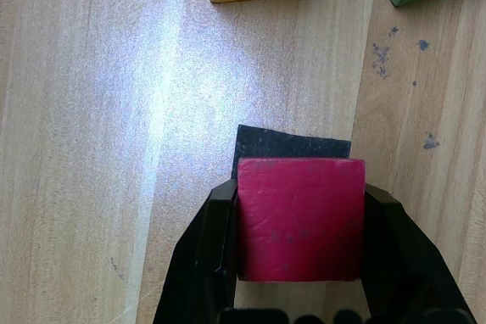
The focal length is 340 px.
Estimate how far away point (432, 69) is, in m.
0.142
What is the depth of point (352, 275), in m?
0.109
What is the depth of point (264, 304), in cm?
14.2
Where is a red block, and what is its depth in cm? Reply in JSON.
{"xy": [300, 204], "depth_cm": 10.7}
